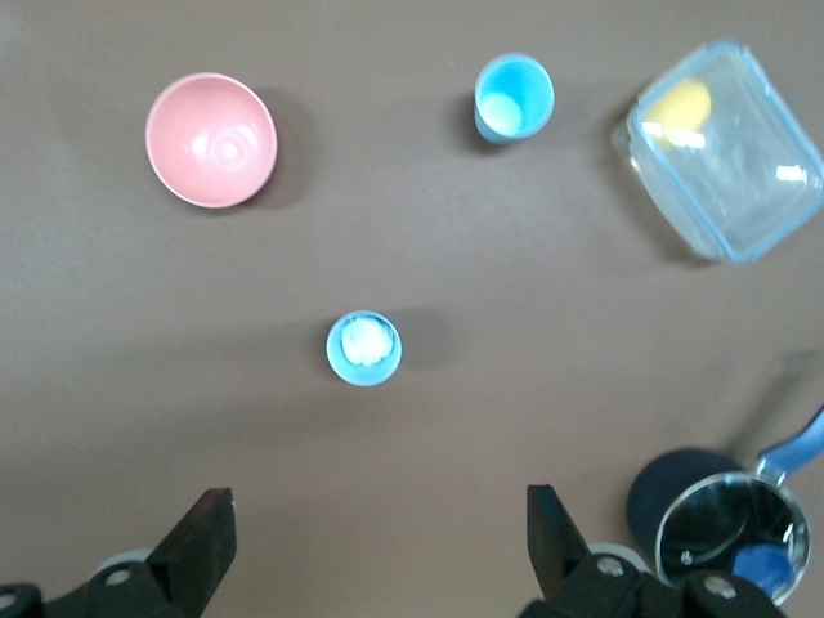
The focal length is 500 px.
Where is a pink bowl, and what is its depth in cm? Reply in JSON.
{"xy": [210, 129], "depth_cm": 54.4}
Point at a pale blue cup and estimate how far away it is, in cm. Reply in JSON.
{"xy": [513, 86], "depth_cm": 53.6}
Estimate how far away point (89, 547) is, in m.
0.617
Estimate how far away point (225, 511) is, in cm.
14.4
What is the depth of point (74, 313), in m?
0.583
